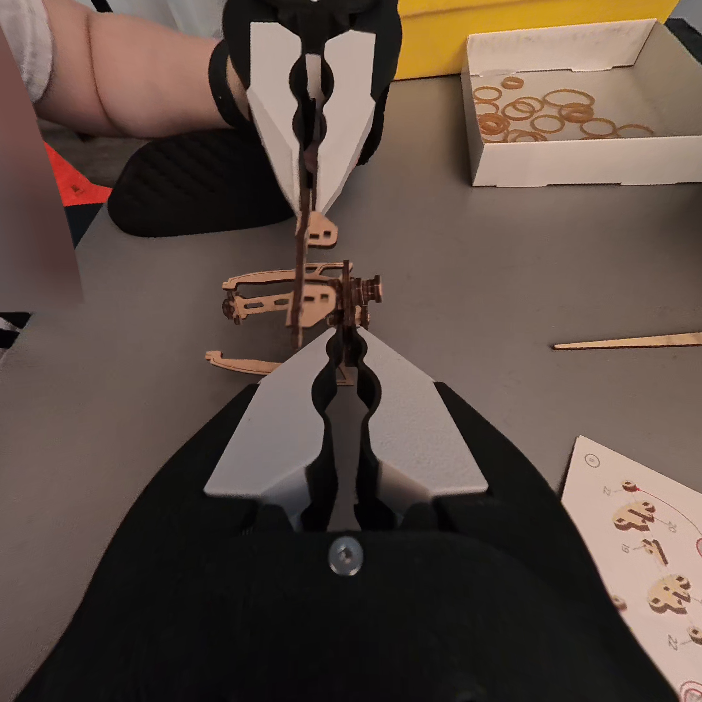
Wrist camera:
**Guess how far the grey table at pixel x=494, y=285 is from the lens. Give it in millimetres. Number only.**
199

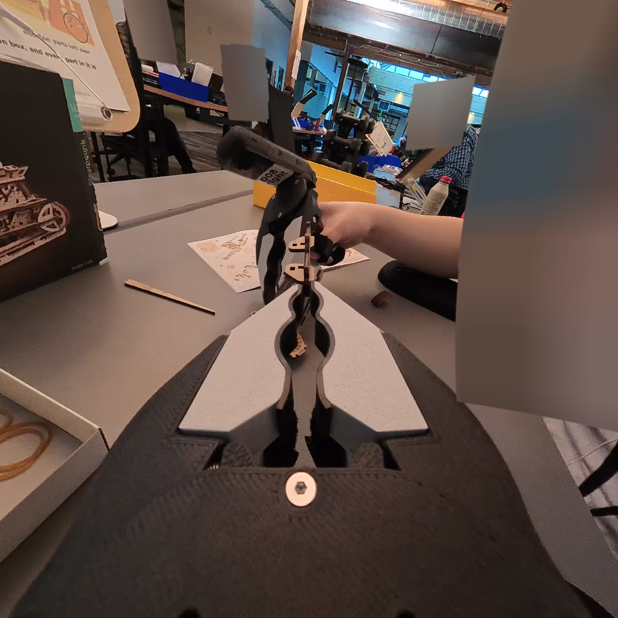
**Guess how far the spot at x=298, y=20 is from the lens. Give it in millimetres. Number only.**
4737

